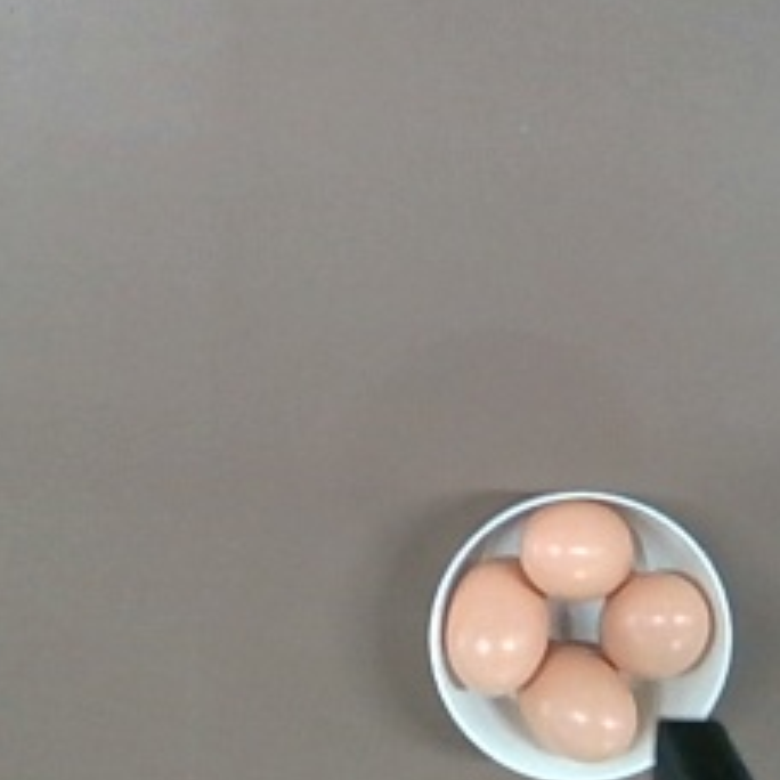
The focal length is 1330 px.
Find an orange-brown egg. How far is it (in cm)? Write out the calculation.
Pixel: (579, 706)
Opposite edges: (534, 674), (633, 742)
Size in pixels = sqrt((633 - 534)**2 + (742 - 674)**2) = 120 px
Physical size ~ 4.5 cm
Distance = focal length * physical size / size in pixels = 1330 * 4.5 / 120 = 49.9 cm
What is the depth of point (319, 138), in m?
0.554
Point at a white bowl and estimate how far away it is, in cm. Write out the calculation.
Pixel: (504, 542)
Opposite edges: (468, 733), (690, 535)
Size in pixels = sqrt((690 - 468)**2 + (733 - 535)**2) = 297 px
Physical size ~ 11.9 cm
Distance = focal length * physical size / size in pixels = 1330 * 11.9 / 297 = 53.3 cm
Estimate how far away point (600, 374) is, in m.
0.560
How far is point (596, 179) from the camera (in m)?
0.553
